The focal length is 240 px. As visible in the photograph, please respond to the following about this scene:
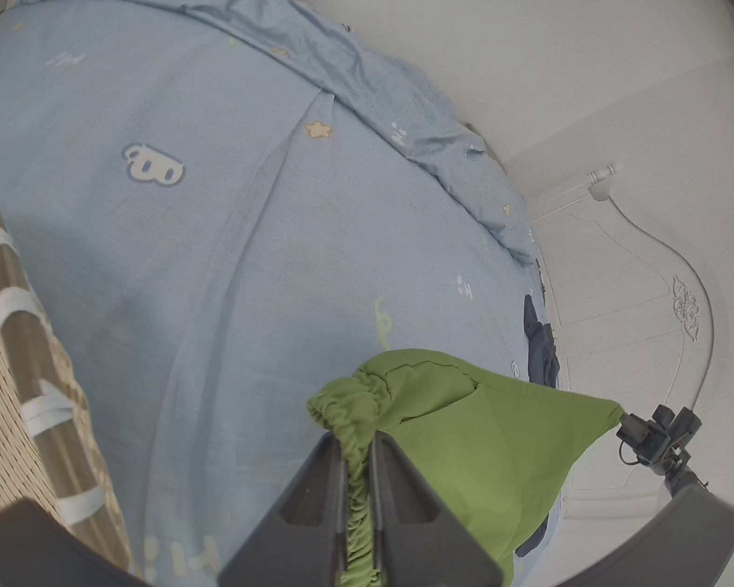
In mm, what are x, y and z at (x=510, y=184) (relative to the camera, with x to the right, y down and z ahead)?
(478, -367, 702)

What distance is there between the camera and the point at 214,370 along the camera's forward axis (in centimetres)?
12.1

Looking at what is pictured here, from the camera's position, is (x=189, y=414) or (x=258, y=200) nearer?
(x=189, y=414)

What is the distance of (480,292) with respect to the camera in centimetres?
40.7

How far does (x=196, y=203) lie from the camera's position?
5.57 inches

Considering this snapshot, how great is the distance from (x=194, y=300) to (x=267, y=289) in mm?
50

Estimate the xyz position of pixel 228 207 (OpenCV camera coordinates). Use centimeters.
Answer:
(-10.1, -6.5, 15.7)

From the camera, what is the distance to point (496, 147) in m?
1.308

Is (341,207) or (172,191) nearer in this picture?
(172,191)

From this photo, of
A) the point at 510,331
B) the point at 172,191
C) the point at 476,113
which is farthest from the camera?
the point at 476,113

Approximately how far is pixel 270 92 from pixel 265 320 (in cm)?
27.1

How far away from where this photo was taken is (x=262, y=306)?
15.4 cm

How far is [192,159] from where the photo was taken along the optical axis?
146 millimetres

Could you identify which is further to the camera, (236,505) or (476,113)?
(476,113)

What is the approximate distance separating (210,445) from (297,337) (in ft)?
0.293

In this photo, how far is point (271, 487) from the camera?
0.379 feet

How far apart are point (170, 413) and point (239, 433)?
0.135 ft

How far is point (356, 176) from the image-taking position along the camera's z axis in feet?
0.894

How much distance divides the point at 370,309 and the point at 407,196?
0.203 m

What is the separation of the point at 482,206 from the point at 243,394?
58.6 centimetres

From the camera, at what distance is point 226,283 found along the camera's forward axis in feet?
0.464

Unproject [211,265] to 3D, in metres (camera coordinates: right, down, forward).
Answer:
(-0.100, -0.019, 0.138)

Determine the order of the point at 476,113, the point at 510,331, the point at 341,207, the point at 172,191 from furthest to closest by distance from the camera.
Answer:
the point at 476,113 > the point at 510,331 > the point at 341,207 > the point at 172,191
